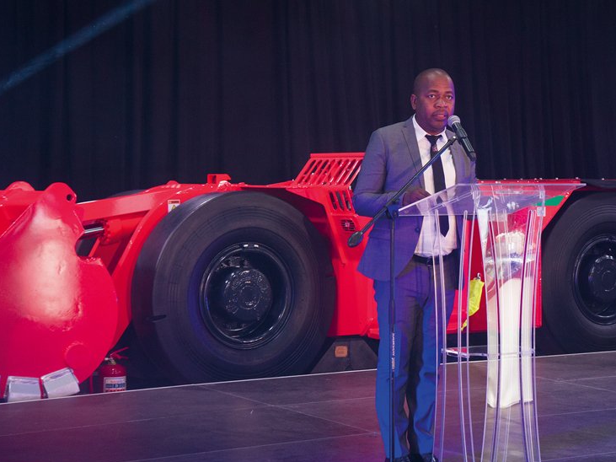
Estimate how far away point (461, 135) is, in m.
3.543
